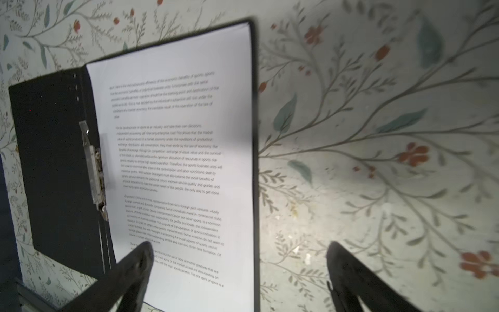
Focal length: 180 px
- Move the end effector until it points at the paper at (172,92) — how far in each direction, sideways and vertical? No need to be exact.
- left: 7cm; up: 6cm
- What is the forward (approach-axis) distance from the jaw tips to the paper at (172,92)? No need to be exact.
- ~13cm
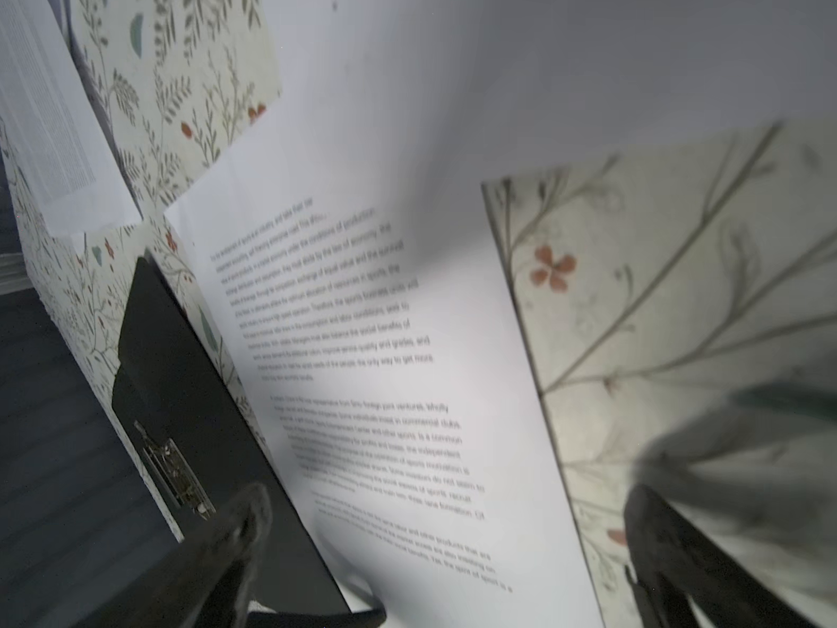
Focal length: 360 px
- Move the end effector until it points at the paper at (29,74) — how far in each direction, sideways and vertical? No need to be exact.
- left: 33cm; up: 11cm
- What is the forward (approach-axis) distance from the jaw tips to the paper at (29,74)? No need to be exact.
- ~27cm
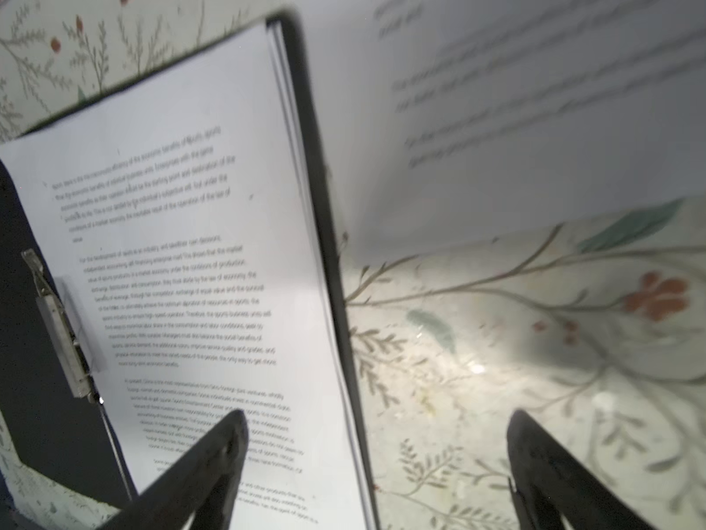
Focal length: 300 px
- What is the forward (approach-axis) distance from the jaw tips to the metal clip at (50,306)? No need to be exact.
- ~11cm
